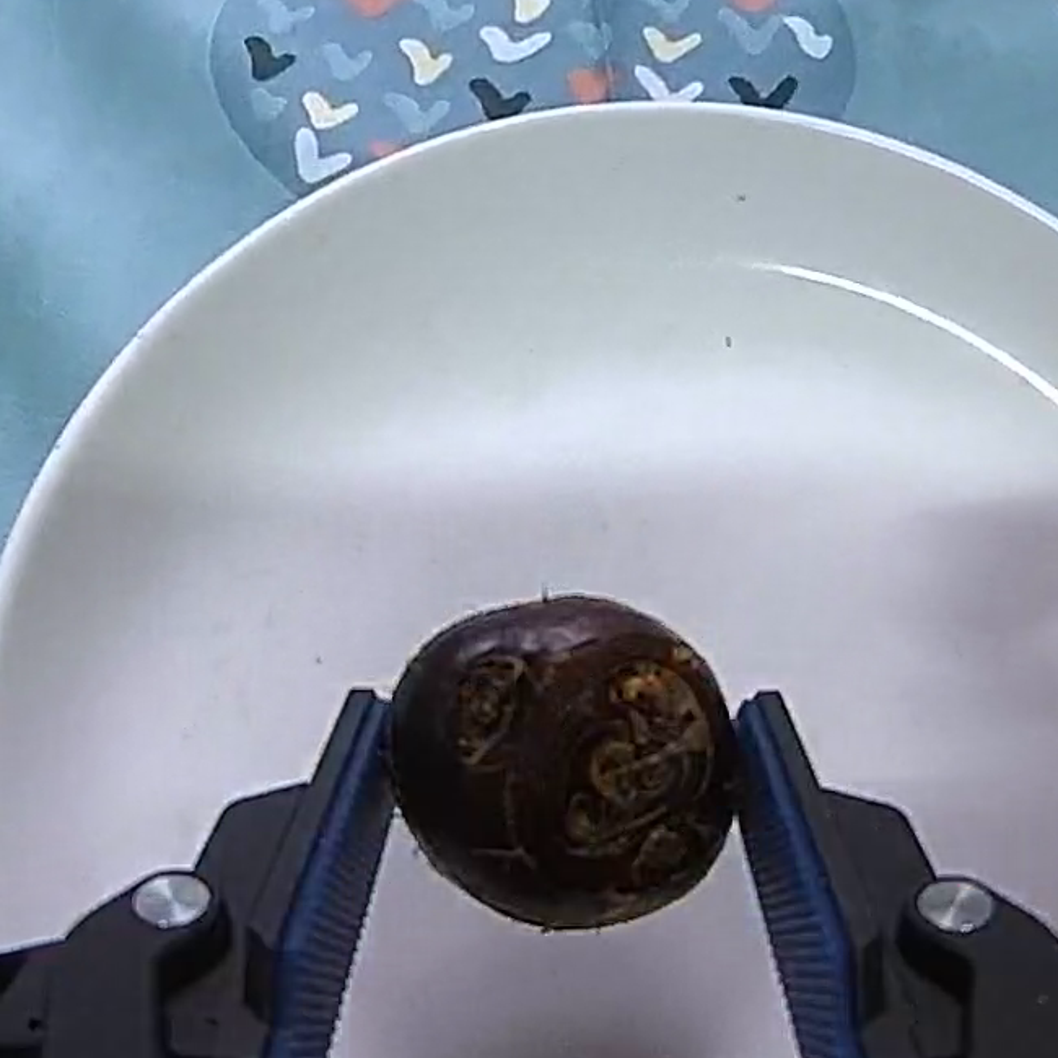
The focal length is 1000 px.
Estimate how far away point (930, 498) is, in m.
0.19
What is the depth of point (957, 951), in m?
0.07
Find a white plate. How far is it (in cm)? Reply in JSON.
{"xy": [754, 376], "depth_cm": 19.4}
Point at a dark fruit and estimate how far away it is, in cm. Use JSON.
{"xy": [555, 736], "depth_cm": 10.5}
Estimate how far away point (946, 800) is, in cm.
16.6
